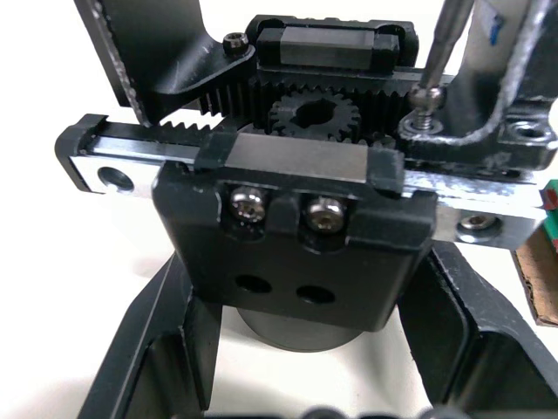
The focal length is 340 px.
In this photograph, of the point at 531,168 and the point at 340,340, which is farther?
the point at 340,340

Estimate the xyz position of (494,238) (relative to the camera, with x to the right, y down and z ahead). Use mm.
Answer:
(34, 5, 52)

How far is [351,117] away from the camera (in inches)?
2.30

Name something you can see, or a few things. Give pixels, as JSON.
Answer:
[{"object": "screw", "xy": [422, 98]}]

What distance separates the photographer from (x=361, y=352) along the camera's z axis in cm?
9.0

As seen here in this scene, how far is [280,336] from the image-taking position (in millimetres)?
80

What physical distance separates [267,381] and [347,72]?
0.246 feet

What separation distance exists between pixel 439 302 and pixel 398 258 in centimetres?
2.5

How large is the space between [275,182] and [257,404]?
6.3 cm

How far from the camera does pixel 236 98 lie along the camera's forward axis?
68 millimetres

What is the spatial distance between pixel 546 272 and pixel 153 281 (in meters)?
0.110

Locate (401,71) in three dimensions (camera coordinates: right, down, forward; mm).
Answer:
(25, -27, 66)

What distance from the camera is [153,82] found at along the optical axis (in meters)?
0.060

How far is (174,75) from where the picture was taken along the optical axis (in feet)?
0.208

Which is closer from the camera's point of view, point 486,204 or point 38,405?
point 486,204

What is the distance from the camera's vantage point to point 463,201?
0.165ft

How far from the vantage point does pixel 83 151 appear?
0.057 meters

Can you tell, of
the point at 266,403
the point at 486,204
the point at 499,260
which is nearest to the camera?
the point at 486,204
